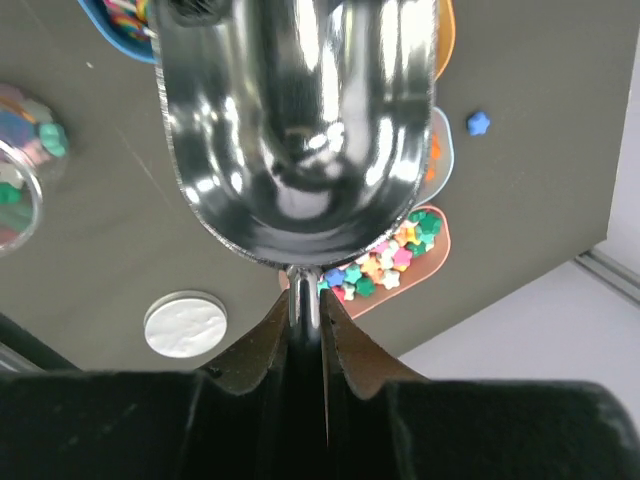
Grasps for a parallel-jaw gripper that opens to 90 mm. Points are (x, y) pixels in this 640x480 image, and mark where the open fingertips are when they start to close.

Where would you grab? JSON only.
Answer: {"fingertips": [[471, 104], [478, 137]]}

